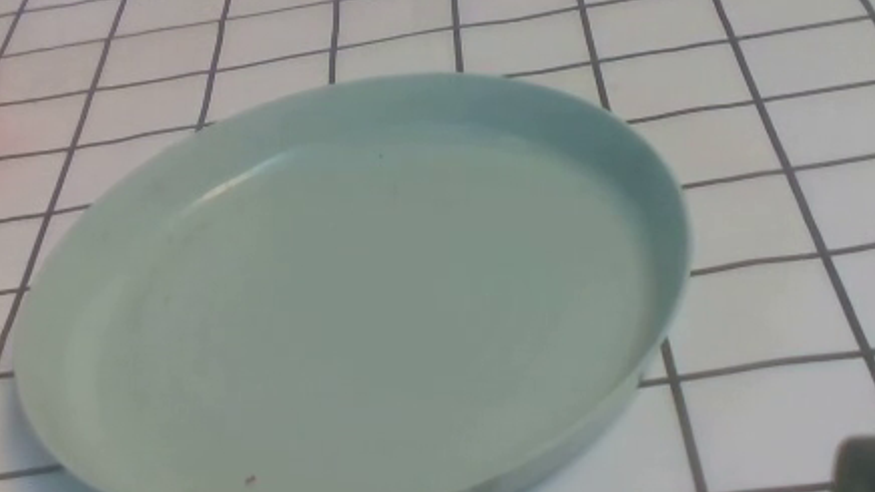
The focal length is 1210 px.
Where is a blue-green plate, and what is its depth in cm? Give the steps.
Pixel: (127, 442)
Opposite edges: (19, 388), (689, 239)
Apparent size = √((689 - 19)² + (388 - 239)²) = 686 px
Physical size ≈ 19.6 cm
Depth = focal length · physical size / apparent size = 1210 · 19.6 / 686 = 34.6 cm
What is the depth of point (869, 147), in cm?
40.0
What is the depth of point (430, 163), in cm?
41.9
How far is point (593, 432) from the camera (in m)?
0.312
